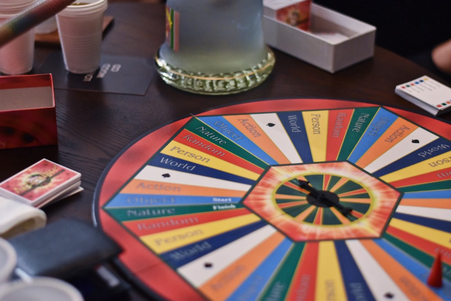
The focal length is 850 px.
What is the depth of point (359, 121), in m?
1.076
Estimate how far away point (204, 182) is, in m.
0.958
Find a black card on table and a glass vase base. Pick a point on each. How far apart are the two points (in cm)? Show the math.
Black card on table: at (104, 76), depth ≈ 117.5 cm
Glass vase base: at (215, 80), depth ≈ 113.0 cm
Offset in the image plane ≈ 15.5 cm
Depth offset = 117.5 − 113.0 = 4.5 cm
Straight-line distance = √(offset in the image plane² + depth offset²) = √(15.5² + 4.5²) = 16.1 cm
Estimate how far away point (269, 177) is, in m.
0.971
